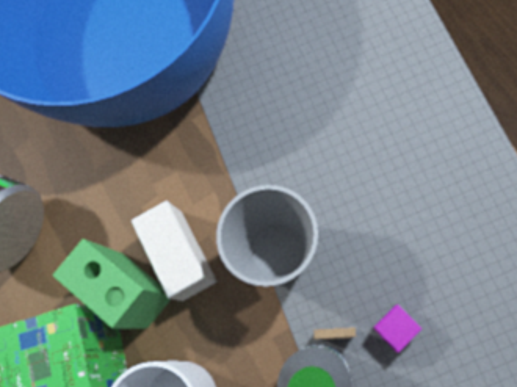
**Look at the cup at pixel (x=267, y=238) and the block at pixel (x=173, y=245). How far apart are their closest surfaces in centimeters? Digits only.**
3.0

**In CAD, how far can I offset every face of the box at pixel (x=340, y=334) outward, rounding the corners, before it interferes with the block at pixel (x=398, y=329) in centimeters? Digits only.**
1.6

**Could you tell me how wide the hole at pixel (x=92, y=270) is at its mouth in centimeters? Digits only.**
1.4

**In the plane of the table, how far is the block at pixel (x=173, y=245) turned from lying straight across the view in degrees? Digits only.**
62

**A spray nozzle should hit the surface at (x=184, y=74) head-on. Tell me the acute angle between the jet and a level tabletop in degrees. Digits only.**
7

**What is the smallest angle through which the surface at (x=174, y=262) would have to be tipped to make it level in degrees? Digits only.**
0

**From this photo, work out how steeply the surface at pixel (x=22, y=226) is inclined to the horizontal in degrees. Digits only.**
90

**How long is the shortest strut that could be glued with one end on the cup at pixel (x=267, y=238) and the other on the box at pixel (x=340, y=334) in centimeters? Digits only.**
4.3

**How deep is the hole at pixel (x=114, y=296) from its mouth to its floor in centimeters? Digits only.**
0.4

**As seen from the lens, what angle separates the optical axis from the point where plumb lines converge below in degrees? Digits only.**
18

